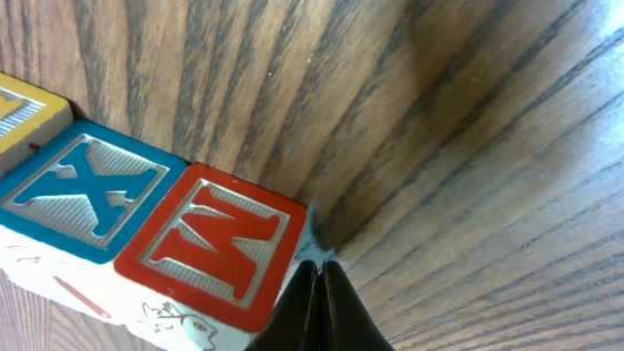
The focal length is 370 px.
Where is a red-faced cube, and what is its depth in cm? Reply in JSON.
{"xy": [208, 253], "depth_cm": 7.4}
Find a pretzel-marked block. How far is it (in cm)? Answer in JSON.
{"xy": [15, 114], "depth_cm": 7.8}
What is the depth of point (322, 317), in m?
0.076
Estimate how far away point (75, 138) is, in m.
0.084
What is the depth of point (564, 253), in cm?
7.3
